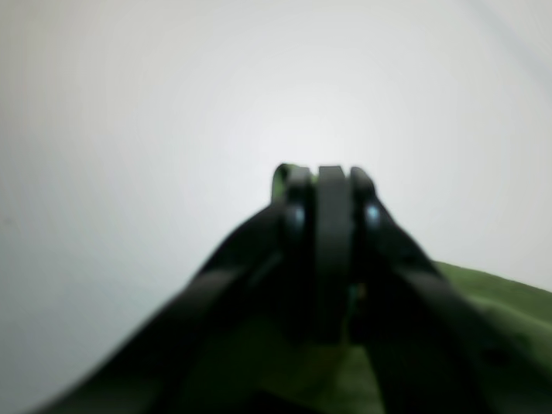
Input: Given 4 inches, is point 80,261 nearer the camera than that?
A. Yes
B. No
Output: B.
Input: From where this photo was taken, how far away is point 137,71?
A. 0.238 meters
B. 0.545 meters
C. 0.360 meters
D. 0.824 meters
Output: A.
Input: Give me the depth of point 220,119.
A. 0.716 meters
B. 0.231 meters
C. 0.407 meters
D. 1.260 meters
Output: B.
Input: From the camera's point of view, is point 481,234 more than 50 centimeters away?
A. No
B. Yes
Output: A.
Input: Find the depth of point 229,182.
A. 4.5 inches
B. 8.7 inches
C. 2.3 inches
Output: B.
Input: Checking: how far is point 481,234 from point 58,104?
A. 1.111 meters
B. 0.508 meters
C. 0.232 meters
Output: C.
